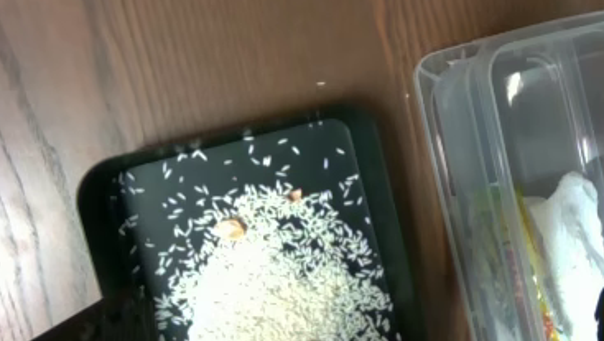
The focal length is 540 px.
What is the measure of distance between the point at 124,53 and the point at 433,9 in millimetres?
227

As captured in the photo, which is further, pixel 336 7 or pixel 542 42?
pixel 336 7

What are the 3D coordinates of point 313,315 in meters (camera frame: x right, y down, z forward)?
(0.010, 0.104, 0.399)

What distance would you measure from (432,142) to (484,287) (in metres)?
0.119

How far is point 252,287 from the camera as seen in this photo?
0.391 metres

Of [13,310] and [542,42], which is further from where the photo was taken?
[13,310]

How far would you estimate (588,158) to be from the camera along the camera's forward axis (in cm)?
41.6

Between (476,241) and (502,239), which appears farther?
(476,241)

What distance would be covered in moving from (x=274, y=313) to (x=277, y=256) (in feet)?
0.134

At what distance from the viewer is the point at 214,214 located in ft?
1.260

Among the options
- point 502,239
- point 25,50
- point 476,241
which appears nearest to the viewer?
point 502,239

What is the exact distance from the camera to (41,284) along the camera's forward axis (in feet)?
1.235

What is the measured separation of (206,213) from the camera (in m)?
0.383

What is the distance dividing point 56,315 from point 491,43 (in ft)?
1.088

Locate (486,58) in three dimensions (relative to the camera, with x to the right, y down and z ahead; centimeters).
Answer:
(10.8, -6.5, 29.9)

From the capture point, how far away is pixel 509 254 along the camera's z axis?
0.329 metres

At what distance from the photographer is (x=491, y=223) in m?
0.346

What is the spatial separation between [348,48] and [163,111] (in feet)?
0.450

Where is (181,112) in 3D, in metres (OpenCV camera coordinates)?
(-0.081, -0.040, 0.378)

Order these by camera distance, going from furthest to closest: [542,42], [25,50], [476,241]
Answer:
1. [476,241]
2. [25,50]
3. [542,42]

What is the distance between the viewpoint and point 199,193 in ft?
1.252

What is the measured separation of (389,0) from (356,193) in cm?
14.8

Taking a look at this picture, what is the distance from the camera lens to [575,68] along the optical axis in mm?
404
